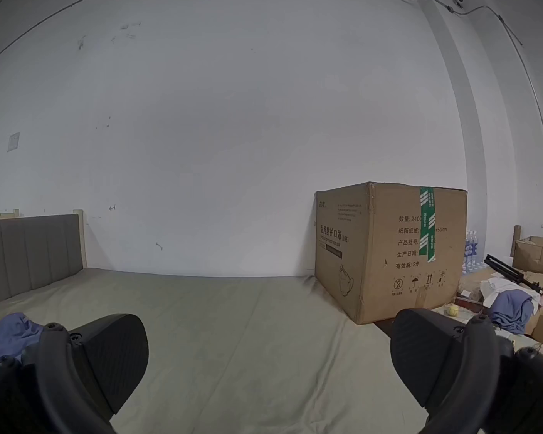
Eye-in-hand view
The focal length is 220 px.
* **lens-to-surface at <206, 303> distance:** 0.83m.
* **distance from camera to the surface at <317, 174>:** 1.26m.
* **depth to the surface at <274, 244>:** 1.25m.
